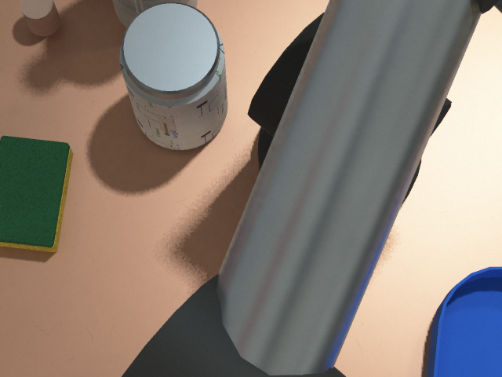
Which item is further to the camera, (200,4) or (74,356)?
(200,4)

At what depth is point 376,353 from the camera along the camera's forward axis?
3.208ft

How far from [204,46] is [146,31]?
46 millimetres

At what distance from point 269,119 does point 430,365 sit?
25.2 centimetres

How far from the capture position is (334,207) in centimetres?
62.8

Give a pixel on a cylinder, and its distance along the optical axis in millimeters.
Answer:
[41,16], 1012 millimeters

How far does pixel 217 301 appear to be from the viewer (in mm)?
652

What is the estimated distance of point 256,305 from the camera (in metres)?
0.64

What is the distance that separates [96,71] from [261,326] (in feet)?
1.53

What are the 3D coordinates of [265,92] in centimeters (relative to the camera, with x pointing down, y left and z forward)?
(-7.1, -1.1, 86.6)

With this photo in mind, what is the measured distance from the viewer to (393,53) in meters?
0.62

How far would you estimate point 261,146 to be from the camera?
988 millimetres

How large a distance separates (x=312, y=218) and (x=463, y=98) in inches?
17.50

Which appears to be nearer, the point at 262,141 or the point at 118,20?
the point at 262,141

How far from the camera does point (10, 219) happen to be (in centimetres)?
98.0

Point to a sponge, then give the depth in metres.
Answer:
[33, 192], 0.986 metres

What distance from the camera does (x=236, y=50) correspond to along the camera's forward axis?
104.7cm

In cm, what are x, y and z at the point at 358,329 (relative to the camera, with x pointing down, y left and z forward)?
(11.8, -9.0, 98.3)

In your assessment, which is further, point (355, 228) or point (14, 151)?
point (14, 151)
